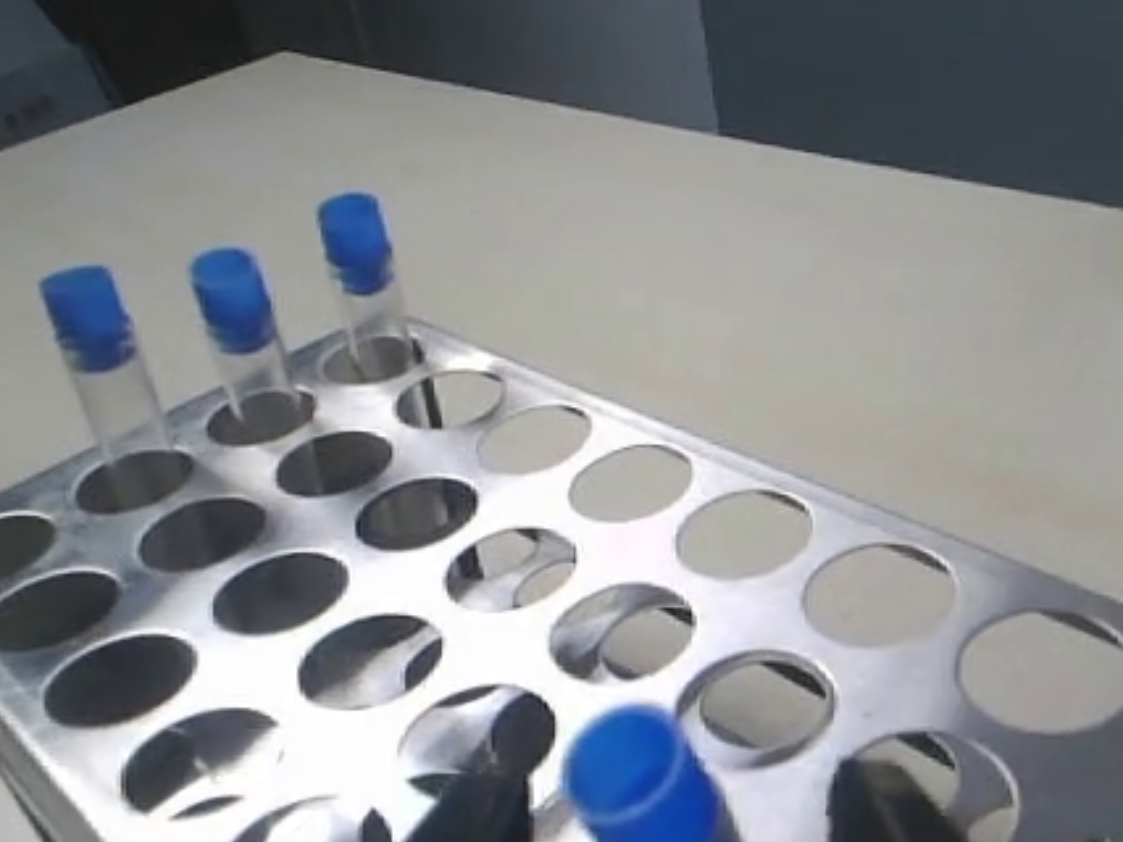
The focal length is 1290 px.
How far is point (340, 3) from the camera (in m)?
1.500
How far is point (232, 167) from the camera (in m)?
0.669
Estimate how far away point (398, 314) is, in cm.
25.7
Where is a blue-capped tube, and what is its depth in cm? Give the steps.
Position in the image: (80, 298)
Edge pixels: (71, 270), (136, 448)
Apparent size = sqrt((136 - 71)^2 + (448 - 270)^2) = 189 px
True size: about 3.5 cm
Depth = focal length * true size / apparent size = 1290 * 3.5 / 189 = 23.9 cm
